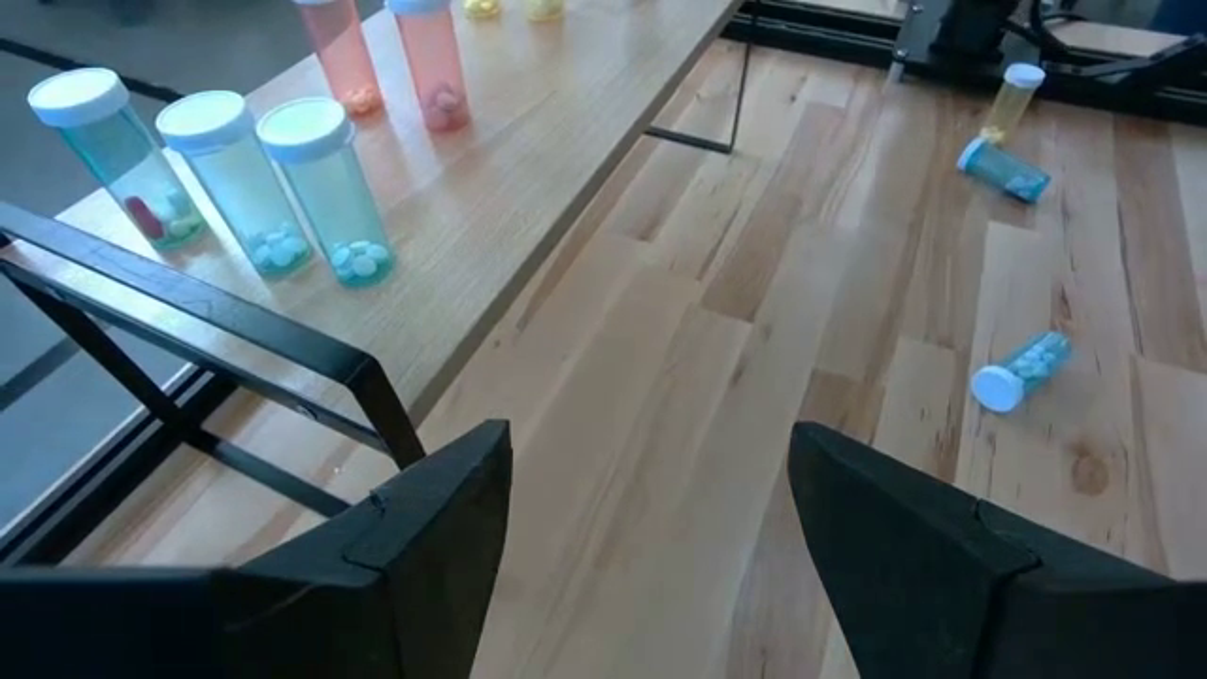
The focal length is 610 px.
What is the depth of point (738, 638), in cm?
27.9
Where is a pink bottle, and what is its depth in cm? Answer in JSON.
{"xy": [429, 44], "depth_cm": 25.4}
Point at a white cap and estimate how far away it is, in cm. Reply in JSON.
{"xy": [304, 131], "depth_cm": 19.1}
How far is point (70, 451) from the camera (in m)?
1.35
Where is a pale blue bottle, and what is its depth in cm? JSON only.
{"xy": [1008, 380], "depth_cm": 33.8}
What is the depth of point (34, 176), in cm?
192.6
